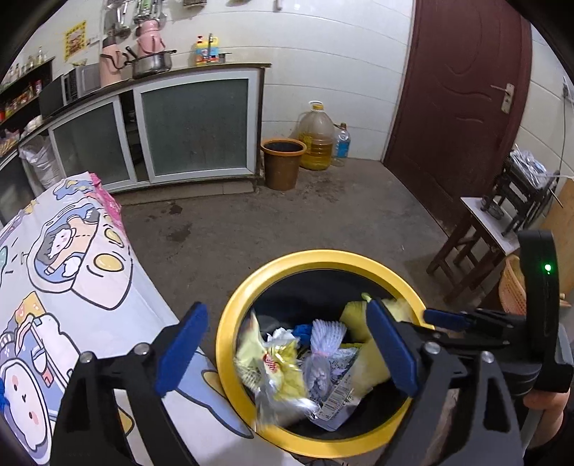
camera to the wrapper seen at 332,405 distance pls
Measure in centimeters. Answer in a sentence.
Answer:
Measured from the camera, the wrapper seen at 332,405 is 24.8 cm away.
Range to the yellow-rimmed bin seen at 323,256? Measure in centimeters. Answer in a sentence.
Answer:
Seen from the camera, the yellow-rimmed bin seen at 323,256 lies at a depth of 31.1 cm.
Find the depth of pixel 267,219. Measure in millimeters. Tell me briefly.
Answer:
Measured from the camera, pixel 267,219 is 1119 mm away.
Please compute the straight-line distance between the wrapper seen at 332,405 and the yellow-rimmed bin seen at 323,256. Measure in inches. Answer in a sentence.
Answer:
The estimated distance from the yellow-rimmed bin seen at 323,256 to the wrapper seen at 332,405 is 8.7 in.
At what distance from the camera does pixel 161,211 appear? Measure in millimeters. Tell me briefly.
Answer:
The z-distance from the camera to pixel 161,211 is 1103 mm.
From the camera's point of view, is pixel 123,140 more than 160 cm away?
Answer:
no
